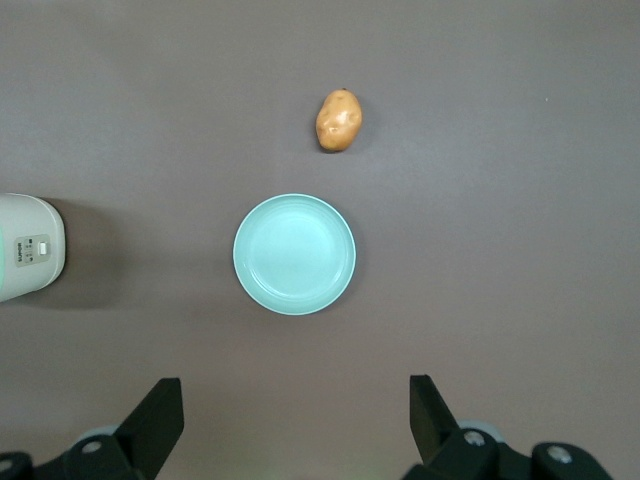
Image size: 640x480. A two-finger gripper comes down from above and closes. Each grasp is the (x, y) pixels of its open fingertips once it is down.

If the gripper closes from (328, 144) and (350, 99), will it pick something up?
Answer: No

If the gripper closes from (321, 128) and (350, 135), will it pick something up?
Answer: No

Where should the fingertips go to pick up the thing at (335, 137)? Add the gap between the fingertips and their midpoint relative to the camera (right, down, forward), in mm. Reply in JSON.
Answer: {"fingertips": [[314, 110], [363, 135]], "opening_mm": 85, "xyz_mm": [23, -184, 601]}

